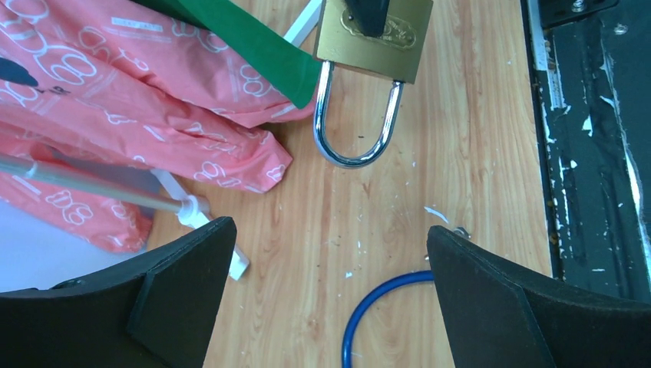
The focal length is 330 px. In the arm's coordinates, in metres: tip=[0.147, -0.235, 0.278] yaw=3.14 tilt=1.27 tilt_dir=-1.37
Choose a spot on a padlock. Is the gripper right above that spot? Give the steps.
Padlock: at (383, 57)
Where the gripper would land: (463, 274)
Error right in the picture ≈ 0.020 m, after correcting for the viewing angle (in raw pixels, the point is left of the landing spot)
Error up in the picture ≈ 0.104 m
Picture right, in the arm's axes = (cos(yaw), sin(yaw)) = (cos(3.14), sin(3.14)) = (-1.000, 0.002)
Picture up, in the arm's axes = (-sin(yaw), cos(yaw)) = (-0.002, -1.000)
Move = error right × picture right + error up × picture up = 0.020 × (-1.000, 0.002) + 0.104 × (-0.002, -1.000) = (-0.020, -0.104) m
Goal = tip + move = (0.147, -0.235) + (-0.020, -0.104) = (0.127, -0.339) m
Distance to move = √((-0.020)² + (-0.104)²) = 0.106 m
Lined up (within 0.02 m)? 0.106 ≥ 0.02, so no
